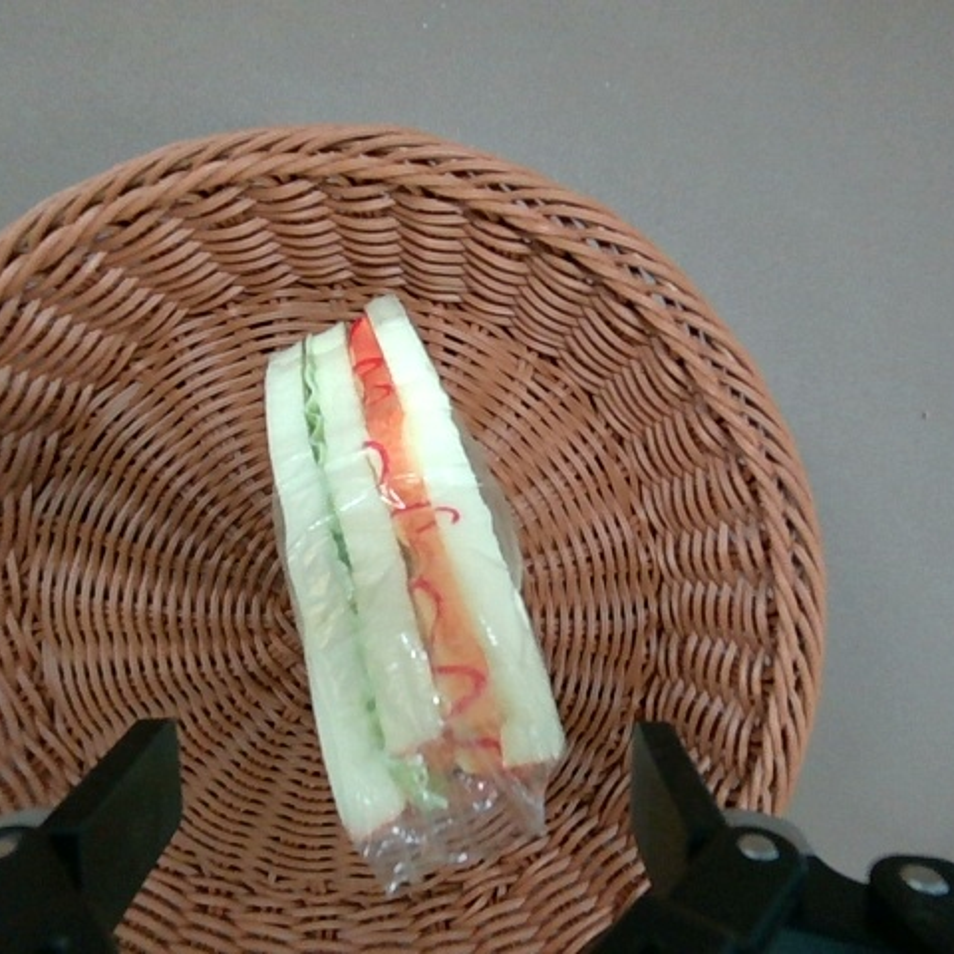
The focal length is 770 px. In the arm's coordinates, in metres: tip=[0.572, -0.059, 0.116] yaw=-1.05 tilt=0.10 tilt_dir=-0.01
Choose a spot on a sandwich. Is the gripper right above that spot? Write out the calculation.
Sandwich: pixel (400, 577)
Going straight down, the gripper lands at: (411, 734)
Error right in the picture ≈ -0.002 m
Error up in the picture ≈ 0.032 m
Picture right, in the arm's axes = (cos(yaw), sin(yaw)) = (cos(-1.05), sin(-1.05)) = (0.498, -0.867)
Picture up, in the arm's axes = (-sin(yaw), cos(yaw)) = (0.867, 0.498)
Move = error right × picture right + error up × picture up = -0.002 × (0.498, -0.867) + 0.032 × (0.867, 0.498) = (0.027, 0.018) m
Target = tip + move = (0.572, -0.059) + (0.027, 0.018) = (0.599, -0.041) m
Distance to move = √(0.027² + 0.018²) = 0.032 m
Lined up (within 0.02 m)? 0.032 ≥ 0.02, so no
